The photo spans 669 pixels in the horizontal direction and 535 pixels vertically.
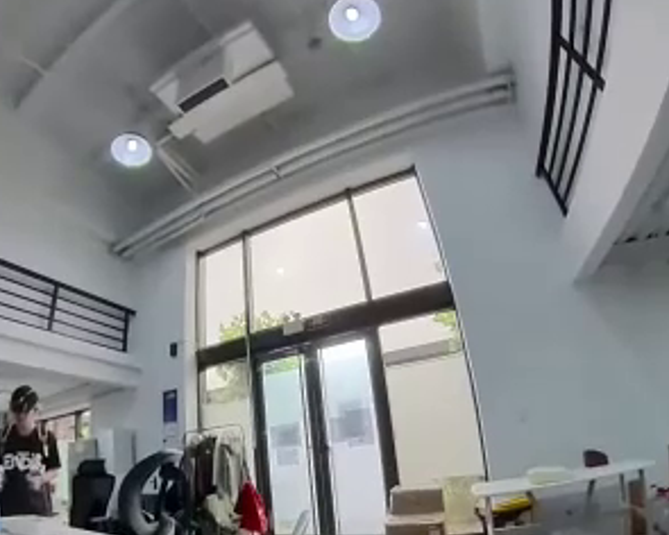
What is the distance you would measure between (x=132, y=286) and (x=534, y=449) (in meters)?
6.218

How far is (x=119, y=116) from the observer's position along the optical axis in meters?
4.897

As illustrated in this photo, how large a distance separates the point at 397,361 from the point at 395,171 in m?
2.560

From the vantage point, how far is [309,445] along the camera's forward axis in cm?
384.2

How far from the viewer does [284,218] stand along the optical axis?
5.184m

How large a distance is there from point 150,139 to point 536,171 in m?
5.287

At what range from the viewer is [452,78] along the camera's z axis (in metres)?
4.443

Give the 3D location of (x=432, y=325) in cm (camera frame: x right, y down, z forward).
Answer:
(114.3, 64.0, 394.2)

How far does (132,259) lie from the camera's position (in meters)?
5.603

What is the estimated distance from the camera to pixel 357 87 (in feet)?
16.303

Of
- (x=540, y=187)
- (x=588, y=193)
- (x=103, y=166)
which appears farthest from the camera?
(x=103, y=166)

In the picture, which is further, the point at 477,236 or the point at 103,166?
the point at 103,166

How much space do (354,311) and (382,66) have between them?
139.32 inches

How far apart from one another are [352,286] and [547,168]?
2.678m

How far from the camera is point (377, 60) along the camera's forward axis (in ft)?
16.130

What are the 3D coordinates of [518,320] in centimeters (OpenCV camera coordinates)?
(188.4, 46.3, 334.1)

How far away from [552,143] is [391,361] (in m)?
3.021

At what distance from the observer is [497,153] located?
4113mm

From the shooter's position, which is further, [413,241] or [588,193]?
[413,241]

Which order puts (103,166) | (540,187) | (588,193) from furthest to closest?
(103,166) > (540,187) > (588,193)

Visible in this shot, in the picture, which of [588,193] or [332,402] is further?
[332,402]

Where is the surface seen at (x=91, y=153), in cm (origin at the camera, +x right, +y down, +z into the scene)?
(-399.4, -219.4, 519.0)

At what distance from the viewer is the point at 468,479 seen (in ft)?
9.894
